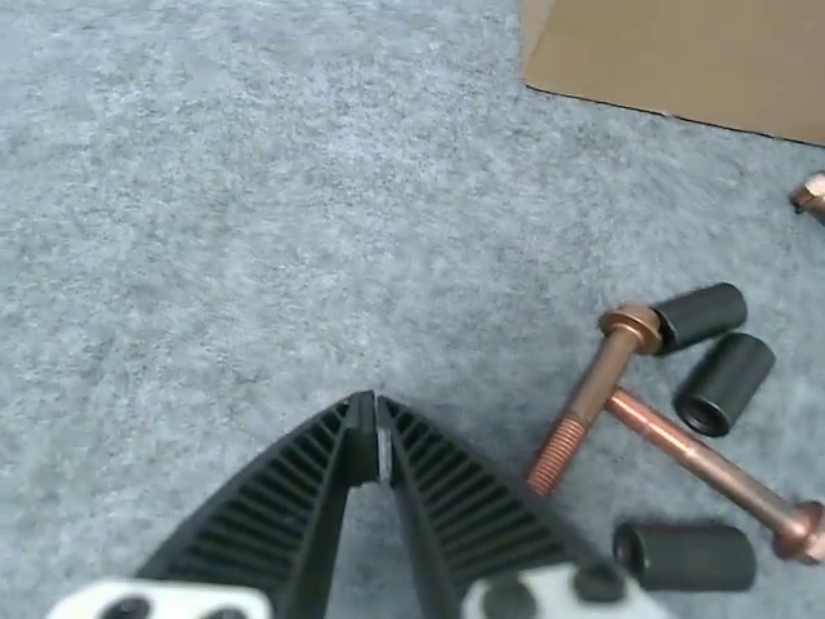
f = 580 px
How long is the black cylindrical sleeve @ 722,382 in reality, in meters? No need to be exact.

0.04 meters

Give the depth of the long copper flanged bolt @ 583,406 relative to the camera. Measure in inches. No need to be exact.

7 inches

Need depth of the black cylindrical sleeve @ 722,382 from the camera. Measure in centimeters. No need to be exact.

19 centimeters

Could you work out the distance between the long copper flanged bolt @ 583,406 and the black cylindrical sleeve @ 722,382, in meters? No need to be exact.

0.05 meters

